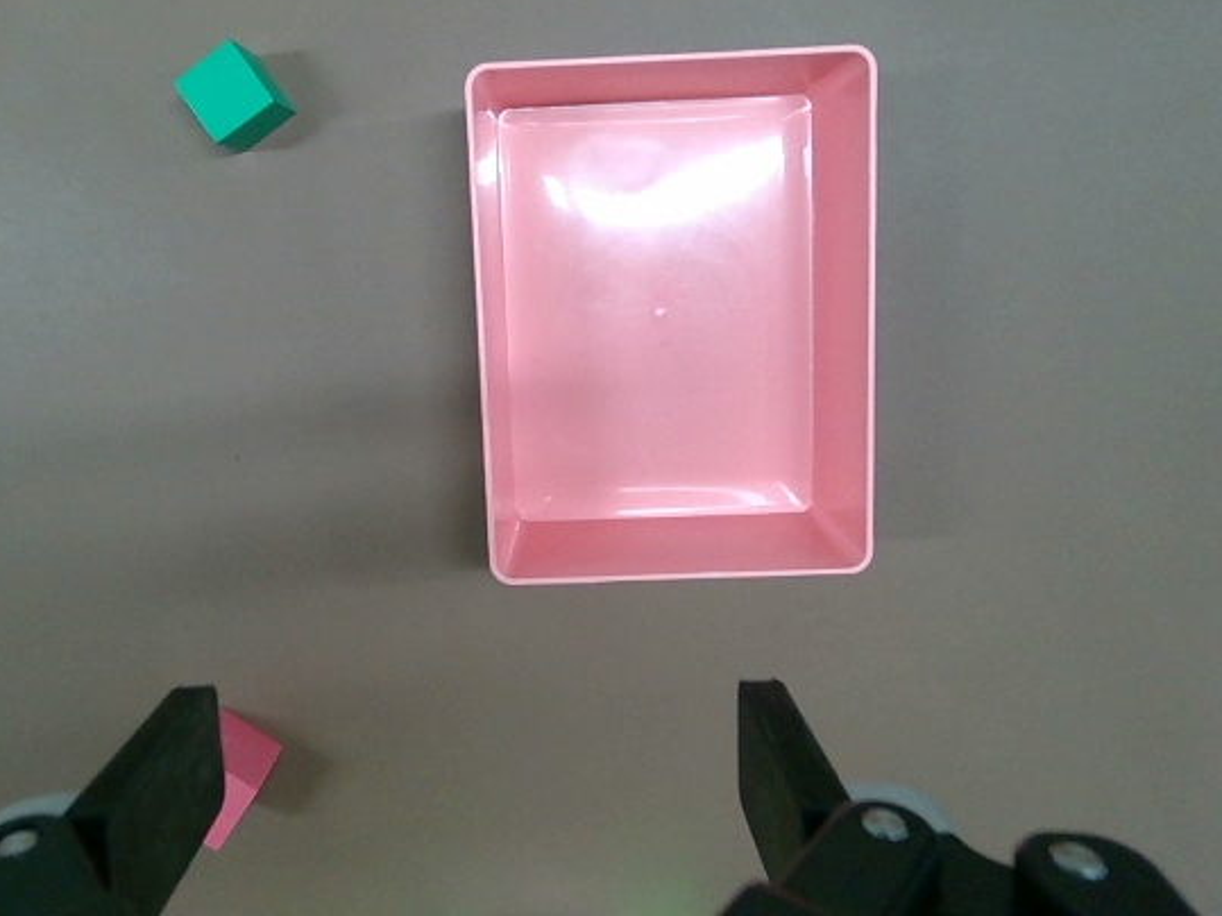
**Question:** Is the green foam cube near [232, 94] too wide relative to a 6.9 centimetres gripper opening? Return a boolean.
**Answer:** false

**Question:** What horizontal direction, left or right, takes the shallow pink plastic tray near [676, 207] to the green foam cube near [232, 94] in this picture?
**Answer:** left

